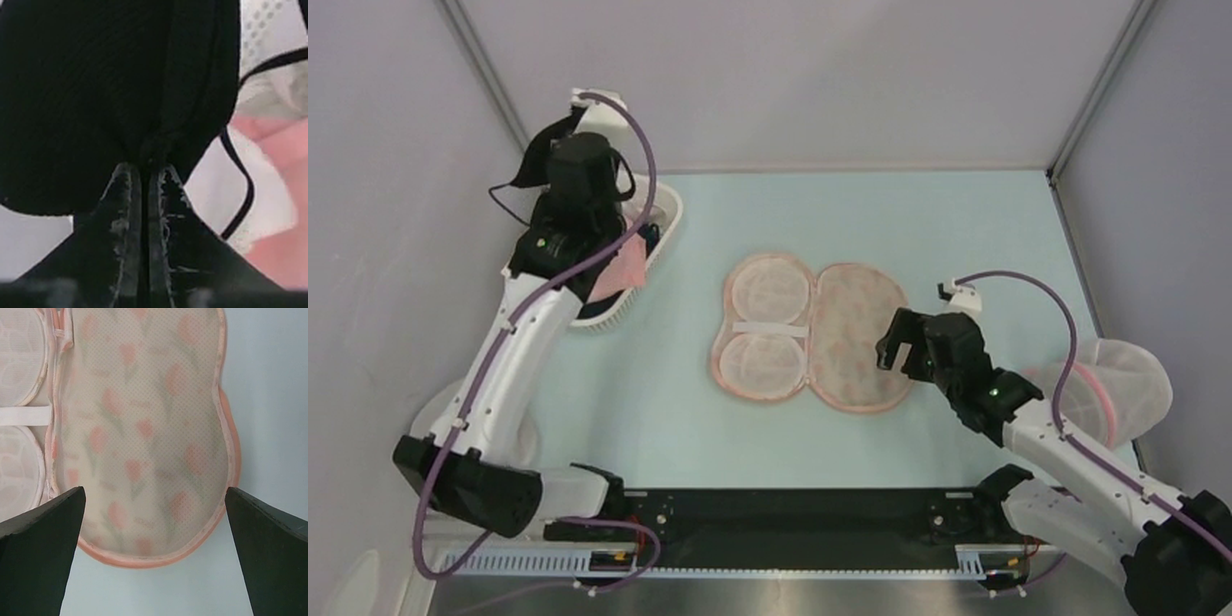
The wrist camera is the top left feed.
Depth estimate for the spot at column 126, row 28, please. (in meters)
around 0.146 m
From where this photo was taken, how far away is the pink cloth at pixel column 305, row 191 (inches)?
around 16.7 in
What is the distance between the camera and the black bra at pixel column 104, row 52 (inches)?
around 5.8 in
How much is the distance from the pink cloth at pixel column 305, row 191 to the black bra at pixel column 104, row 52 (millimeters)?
around 305 mm
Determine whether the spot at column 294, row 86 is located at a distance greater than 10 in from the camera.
yes
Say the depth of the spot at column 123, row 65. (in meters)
around 0.146 m
